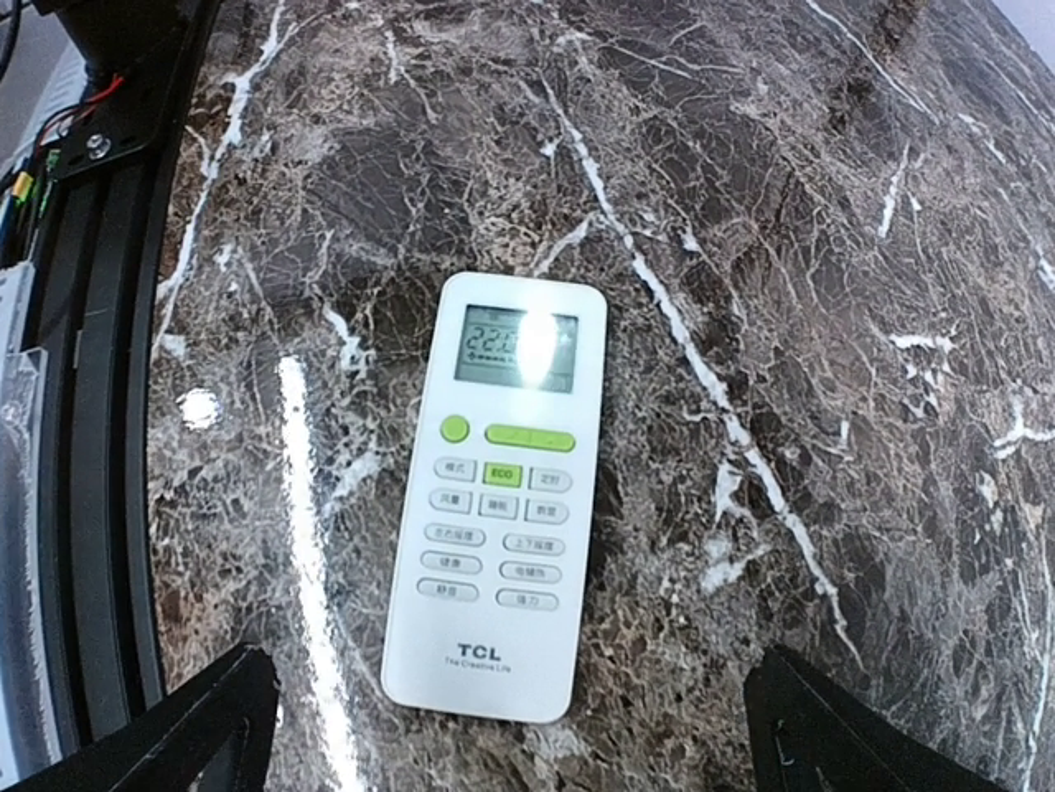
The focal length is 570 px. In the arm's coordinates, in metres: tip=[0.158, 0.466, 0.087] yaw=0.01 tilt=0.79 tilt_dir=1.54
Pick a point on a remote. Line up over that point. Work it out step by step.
Remote: pixel (488, 578)
Going straight down, the gripper lands at: (507, 651)
Gap right in the image ≈ -0.005 m
Gap up in the image ≈ 0.022 m
Image right, in the arm's axes = (cos(yaw), sin(yaw)) = (cos(0.01), sin(0.01)) = (1.000, 0.010)
Image up, in the arm's axes = (-sin(yaw), cos(yaw)) = (-0.010, 1.000)
Move = gap right · image right + gap up · image up = -0.005 · (1.000, 0.010) + 0.022 · (-0.010, 1.000) = (-0.005, 0.022) m
Goal = tip + move = (0.158, 0.466) + (-0.005, 0.022) = (0.153, 0.488) m
Distance to move = √((-0.005)² + 0.022²) = 0.023 m
Lined up before moving (within 0.02 m)? 0.023 ≥ 0.02, so no
